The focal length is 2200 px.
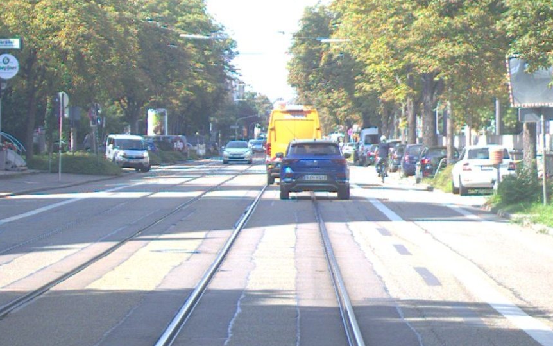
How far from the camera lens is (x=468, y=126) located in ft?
258

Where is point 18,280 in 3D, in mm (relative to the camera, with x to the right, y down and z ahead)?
(-2666, 1101, 22833)

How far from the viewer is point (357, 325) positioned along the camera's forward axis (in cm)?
1748

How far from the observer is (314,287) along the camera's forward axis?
2186 cm

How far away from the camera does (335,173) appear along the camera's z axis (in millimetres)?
54813

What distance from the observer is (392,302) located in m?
19.9

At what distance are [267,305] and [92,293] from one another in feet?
7.04

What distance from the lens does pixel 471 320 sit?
18086 millimetres

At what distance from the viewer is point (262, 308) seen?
19282mm

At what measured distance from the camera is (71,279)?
2291cm

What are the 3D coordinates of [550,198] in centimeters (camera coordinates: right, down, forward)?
(590, 54, 4721)

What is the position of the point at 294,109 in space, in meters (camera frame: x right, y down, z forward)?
(0.62, -2.15, 74.68)

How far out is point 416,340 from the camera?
16.3 meters
